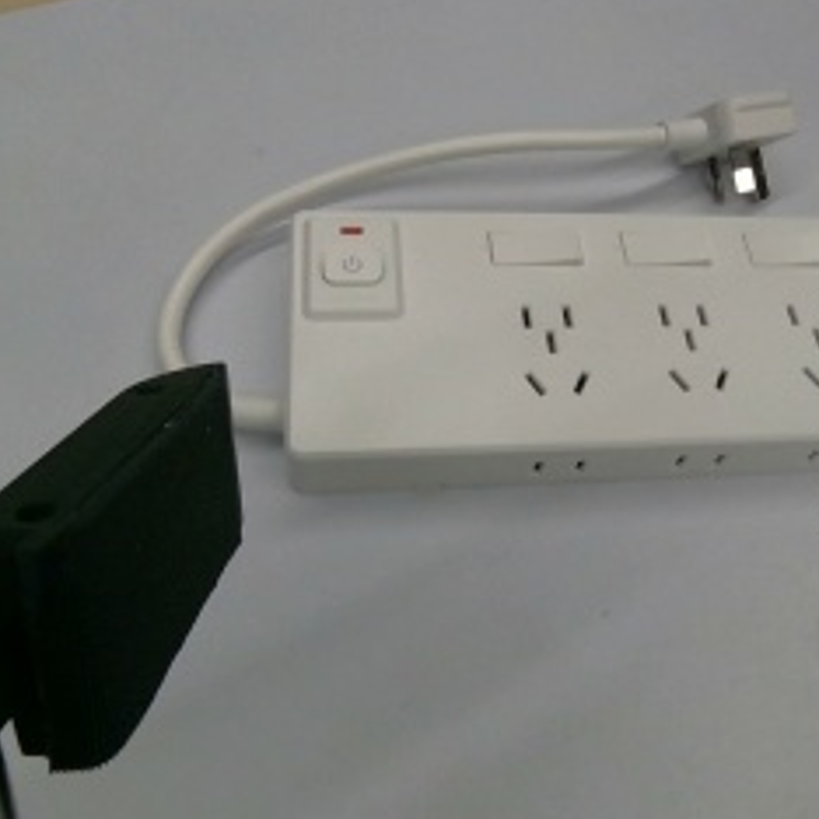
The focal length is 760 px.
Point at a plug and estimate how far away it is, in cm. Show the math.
Location: (719, 138)
Opposite edges: (725, 99), (738, 192)
Apparent span = √((738 − 725)² + (192 − 99)²) = 94 px
True span ≈ 3.5 cm
Depth = focal length × true span / apparent span = 760 × 3.5 / 94 = 28.3 cm
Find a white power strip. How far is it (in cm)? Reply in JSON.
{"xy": [530, 348], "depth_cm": 22.5}
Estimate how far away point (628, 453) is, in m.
0.219
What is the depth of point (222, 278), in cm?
25.2
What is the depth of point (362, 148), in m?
0.288
